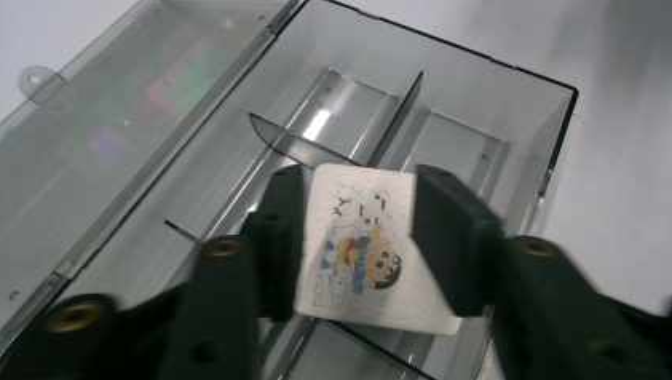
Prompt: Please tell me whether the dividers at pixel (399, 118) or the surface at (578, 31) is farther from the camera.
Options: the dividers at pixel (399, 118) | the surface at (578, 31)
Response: the surface at (578, 31)

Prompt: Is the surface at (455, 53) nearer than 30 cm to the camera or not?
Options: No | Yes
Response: Yes

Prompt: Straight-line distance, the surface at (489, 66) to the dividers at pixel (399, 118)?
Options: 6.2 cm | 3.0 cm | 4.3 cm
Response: 4.3 cm

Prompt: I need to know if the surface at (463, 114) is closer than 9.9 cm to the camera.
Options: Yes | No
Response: No

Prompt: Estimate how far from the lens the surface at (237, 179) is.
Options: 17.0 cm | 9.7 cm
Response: 17.0 cm

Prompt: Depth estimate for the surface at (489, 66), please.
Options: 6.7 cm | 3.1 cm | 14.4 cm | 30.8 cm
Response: 14.4 cm

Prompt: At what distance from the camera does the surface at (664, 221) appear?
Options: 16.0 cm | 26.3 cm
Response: 16.0 cm

